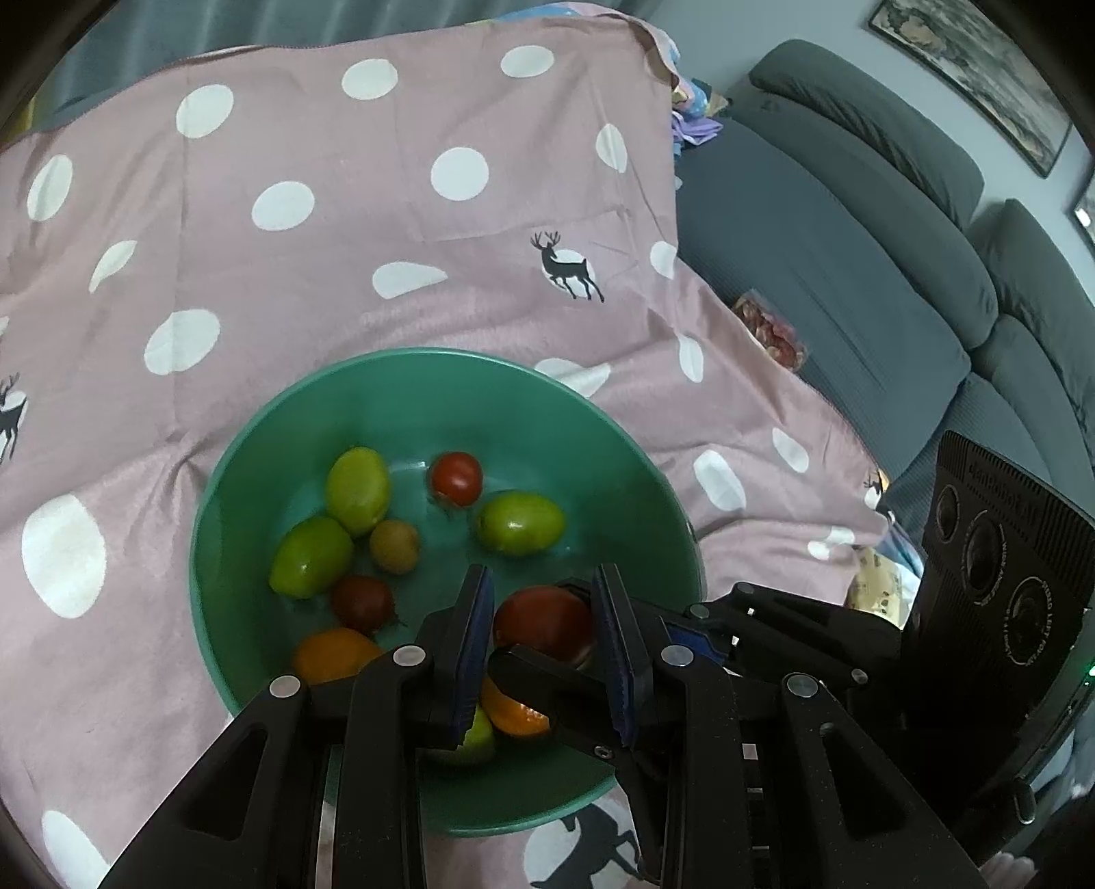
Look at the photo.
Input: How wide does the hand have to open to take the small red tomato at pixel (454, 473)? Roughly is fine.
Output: 1 in.
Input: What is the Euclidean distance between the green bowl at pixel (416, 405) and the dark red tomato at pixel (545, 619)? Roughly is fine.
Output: 6 in.
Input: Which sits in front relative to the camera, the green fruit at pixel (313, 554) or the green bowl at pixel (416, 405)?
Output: The green fruit.
